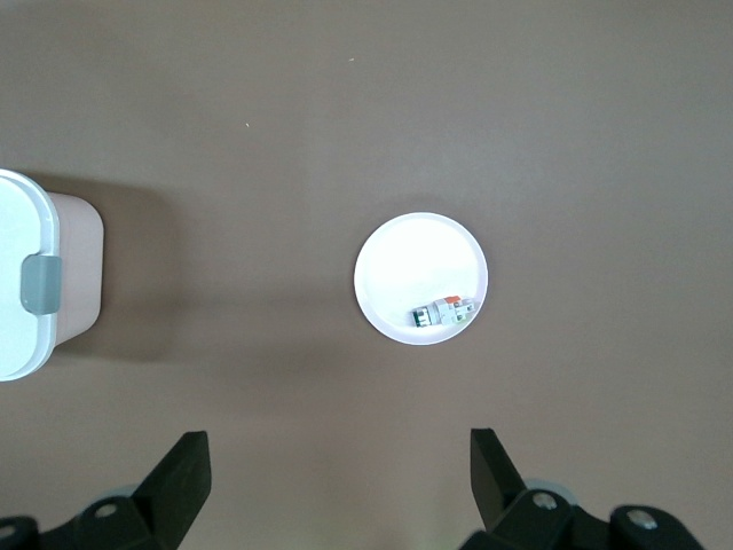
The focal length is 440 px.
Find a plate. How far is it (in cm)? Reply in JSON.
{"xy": [420, 258], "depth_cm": 62.1}
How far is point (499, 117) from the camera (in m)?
0.606
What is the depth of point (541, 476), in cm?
66.6
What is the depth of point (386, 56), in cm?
59.8
